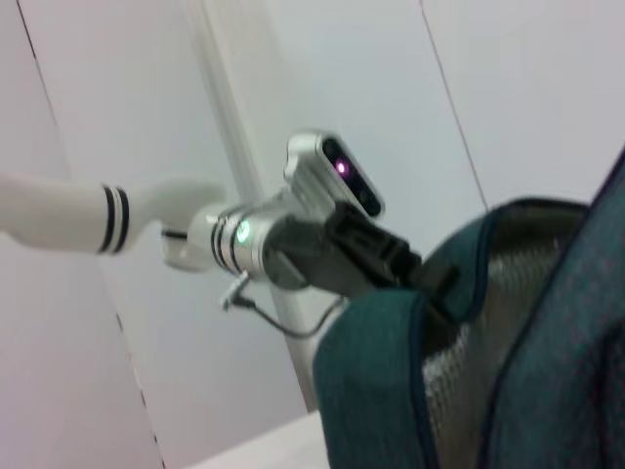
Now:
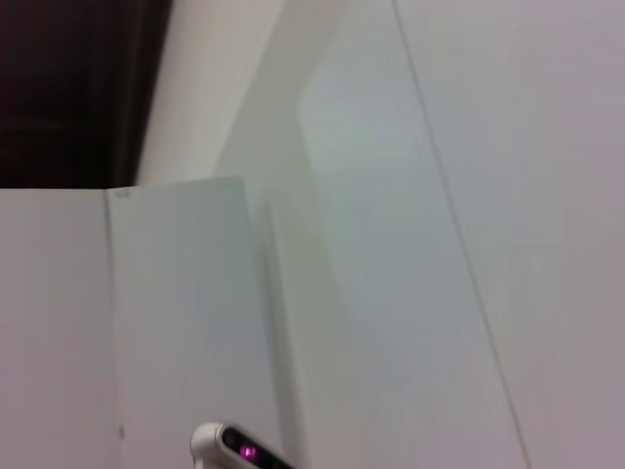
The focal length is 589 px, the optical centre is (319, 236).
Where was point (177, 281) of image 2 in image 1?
[109, 88]
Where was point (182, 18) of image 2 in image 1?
out of view
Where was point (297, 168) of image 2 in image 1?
out of view
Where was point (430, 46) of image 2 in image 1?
out of view
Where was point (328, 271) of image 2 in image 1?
[266, 48]
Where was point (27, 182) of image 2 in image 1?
out of view
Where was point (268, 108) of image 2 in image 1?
out of view
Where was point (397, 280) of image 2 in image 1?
[339, 41]
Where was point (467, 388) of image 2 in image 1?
[415, 134]
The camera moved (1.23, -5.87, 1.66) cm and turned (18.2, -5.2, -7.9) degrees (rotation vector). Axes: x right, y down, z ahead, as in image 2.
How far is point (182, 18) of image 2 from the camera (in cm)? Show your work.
In image 1: out of view, so can't triangulate
Estimated depth ≈ 234.1 cm
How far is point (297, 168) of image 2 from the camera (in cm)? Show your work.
In image 1: out of view, so can't triangulate
Estimated depth ≈ 130.3 cm
